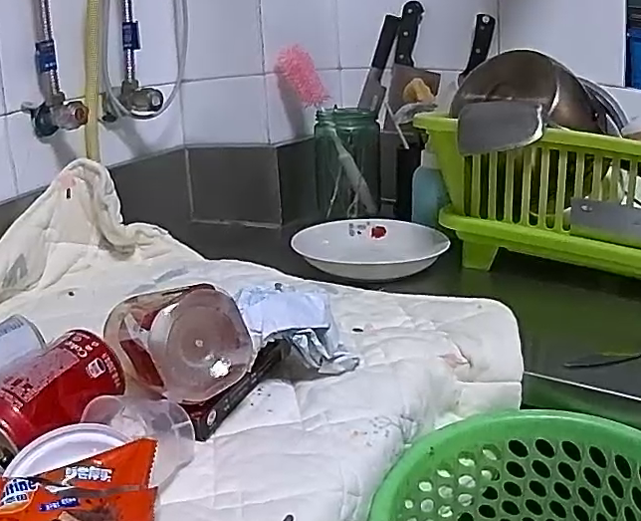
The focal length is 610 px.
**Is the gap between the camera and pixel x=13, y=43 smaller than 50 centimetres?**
no

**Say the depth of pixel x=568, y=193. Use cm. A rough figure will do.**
About 63 centimetres.

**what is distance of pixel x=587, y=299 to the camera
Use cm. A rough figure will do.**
I'd say 63 centimetres.

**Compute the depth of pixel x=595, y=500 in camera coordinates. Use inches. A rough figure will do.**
The depth is 18 inches.

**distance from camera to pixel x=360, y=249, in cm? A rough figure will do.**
It's 77 centimetres away.

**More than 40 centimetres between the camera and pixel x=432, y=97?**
yes

